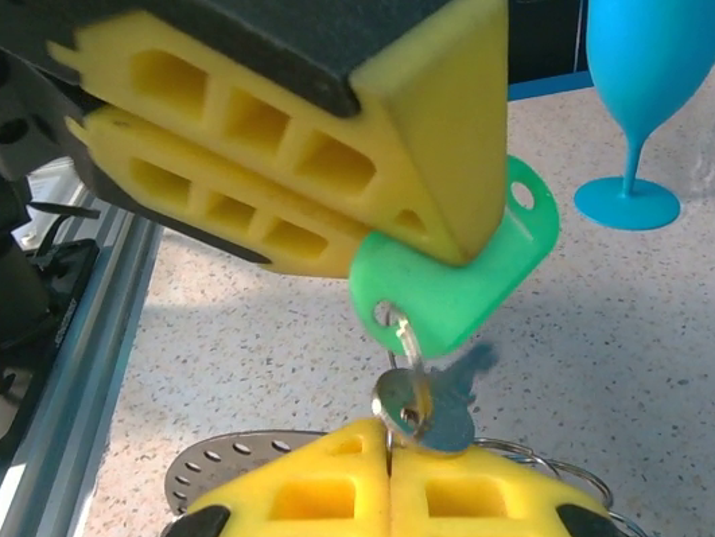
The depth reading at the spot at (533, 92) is 60 centimeters.
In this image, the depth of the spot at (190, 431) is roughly 28 centimeters.
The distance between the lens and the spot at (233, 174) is 8 centimeters.
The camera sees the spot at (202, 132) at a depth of 7 centimeters.
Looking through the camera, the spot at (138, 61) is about 6 centimeters away.
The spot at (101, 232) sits 47 centimeters from the camera.
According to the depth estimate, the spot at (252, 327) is 34 centimeters from the camera.
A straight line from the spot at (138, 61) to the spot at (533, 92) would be 61 centimeters long.
